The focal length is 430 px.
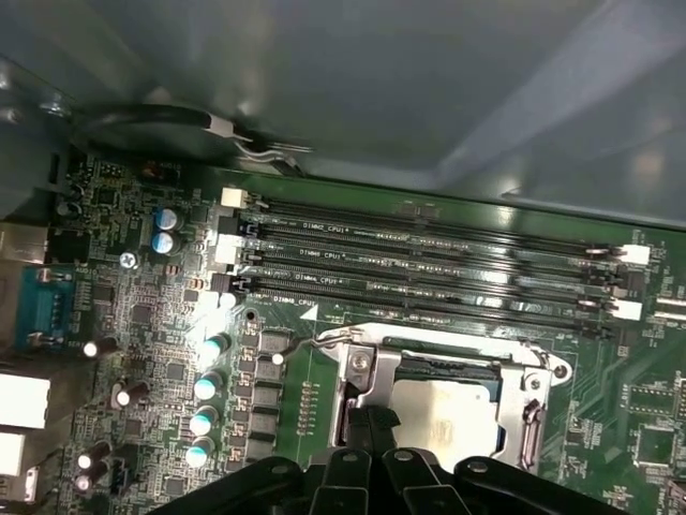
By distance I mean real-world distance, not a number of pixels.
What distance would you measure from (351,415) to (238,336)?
53 millimetres

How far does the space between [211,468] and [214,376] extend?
0.038m

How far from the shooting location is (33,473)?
152 millimetres

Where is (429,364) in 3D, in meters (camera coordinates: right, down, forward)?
(0.035, 0.040, 0.166)

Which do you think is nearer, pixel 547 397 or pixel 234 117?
pixel 234 117

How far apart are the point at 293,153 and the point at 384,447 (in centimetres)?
10.3

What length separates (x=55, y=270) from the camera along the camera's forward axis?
0.536ft

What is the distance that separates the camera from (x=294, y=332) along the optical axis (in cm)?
16.9

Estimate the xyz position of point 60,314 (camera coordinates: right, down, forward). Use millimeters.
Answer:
(-108, 20, 162)

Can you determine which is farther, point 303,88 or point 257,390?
point 257,390

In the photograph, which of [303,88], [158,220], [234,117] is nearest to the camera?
[303,88]

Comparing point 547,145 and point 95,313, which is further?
point 95,313

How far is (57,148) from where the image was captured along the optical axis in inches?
4.90

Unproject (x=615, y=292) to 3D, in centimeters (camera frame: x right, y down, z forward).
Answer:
(10.3, 1.1, 15.8)

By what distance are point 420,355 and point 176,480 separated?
10.9 centimetres

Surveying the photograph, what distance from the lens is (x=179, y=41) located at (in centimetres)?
7.8

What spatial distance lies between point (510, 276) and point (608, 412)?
0.070 m

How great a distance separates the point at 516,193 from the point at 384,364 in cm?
8.0

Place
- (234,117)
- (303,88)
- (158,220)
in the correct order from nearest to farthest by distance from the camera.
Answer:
1. (303,88)
2. (234,117)
3. (158,220)

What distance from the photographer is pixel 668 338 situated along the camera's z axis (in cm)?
17.3

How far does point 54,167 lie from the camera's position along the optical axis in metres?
0.126

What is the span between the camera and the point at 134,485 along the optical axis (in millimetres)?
168

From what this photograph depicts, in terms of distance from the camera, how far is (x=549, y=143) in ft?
0.316
